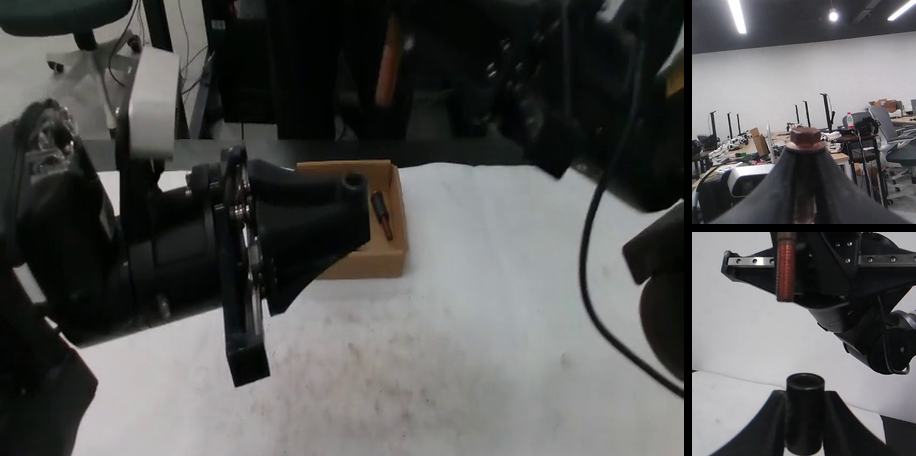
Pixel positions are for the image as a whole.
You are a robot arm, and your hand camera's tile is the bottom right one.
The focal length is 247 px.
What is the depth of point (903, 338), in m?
0.26
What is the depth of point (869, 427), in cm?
66.1
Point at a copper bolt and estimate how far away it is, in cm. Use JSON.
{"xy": [786, 266], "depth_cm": 12.2}
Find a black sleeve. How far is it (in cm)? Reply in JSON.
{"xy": [805, 430], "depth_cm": 10.4}
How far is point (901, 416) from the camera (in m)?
0.74
